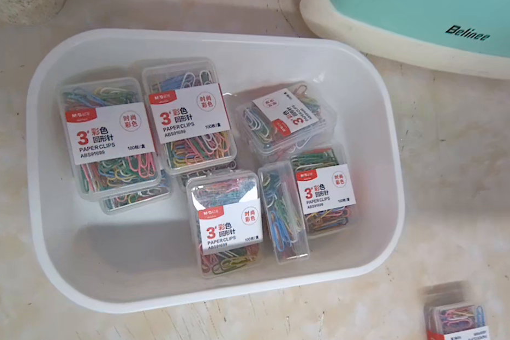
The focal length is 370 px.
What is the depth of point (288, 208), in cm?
25.9
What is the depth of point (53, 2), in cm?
26.8
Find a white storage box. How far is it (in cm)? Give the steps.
Position in the image: (120, 263)
Edge pixels: (28, 180), (396, 138)
Span in the image = sqrt((396 - 28)**2 + (180 - 138)**2) = 370 px
True span ~ 24.3 cm
Depth = focal length * true span / span in the image = 370 * 24.3 / 370 = 24.3 cm
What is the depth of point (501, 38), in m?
0.325
